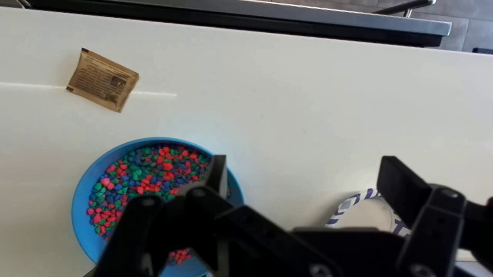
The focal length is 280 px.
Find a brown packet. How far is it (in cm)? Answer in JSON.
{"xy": [103, 81], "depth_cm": 31.2}
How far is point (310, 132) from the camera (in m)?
0.371
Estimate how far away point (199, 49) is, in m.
0.322
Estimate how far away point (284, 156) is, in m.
0.374
